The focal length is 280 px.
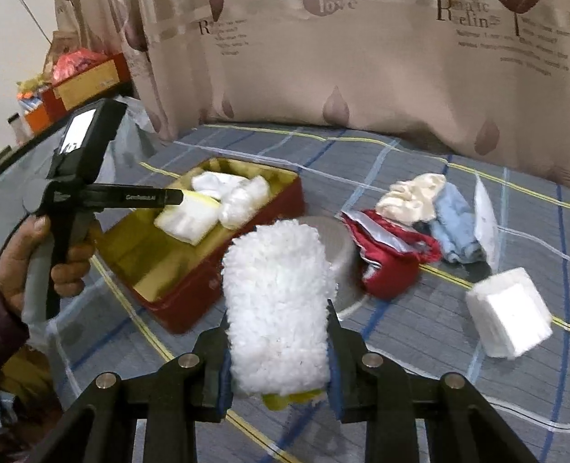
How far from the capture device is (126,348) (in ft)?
0.776

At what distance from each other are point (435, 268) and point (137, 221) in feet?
1.250

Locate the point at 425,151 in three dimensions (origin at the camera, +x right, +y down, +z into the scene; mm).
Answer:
(236, -133, 414)

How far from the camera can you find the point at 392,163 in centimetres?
40.7

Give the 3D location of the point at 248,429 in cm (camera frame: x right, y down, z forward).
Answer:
(-2.7, 14.9, 17.2)

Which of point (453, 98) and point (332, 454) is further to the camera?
point (453, 98)

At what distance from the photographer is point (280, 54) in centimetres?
45.9

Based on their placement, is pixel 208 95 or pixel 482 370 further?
pixel 208 95

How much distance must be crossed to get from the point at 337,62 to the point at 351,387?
0.503 meters

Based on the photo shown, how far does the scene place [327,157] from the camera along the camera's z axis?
1.503 feet

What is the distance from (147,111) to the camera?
2.359 feet

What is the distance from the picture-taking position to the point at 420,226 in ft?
0.911

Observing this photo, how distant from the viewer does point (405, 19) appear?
31.4cm

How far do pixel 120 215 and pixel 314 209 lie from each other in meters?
0.339

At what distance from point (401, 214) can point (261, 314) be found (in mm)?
224

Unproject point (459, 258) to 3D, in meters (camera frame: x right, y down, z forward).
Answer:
(0.180, 0.027, 0.249)

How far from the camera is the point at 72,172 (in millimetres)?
180

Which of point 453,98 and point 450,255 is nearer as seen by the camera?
point 450,255

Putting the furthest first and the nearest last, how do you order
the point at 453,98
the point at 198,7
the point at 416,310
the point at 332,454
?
the point at 198,7, the point at 453,98, the point at 416,310, the point at 332,454

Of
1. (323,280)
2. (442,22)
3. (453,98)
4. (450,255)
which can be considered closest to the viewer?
(323,280)

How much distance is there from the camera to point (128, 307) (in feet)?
0.919

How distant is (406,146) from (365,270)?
0.299 meters

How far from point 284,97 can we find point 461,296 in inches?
18.98
